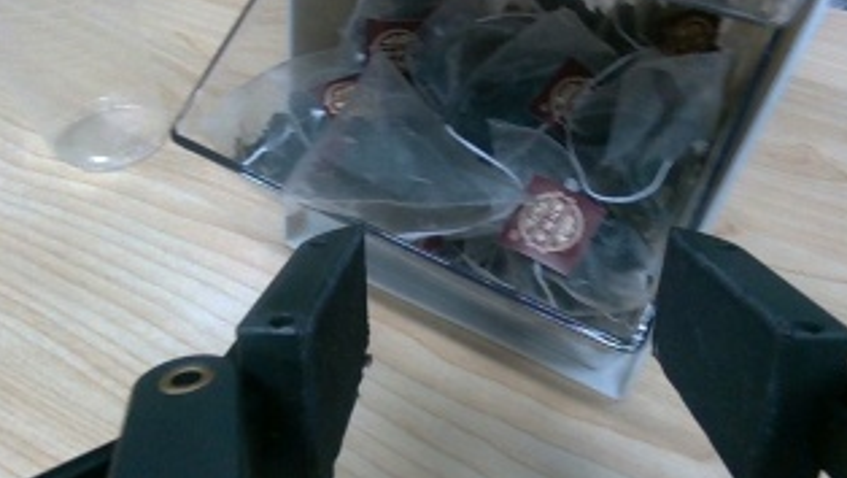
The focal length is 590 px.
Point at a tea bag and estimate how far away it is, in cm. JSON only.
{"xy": [389, 171], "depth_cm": 14.6}
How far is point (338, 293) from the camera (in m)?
0.085
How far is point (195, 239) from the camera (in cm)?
22.9
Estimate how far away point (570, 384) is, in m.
0.196
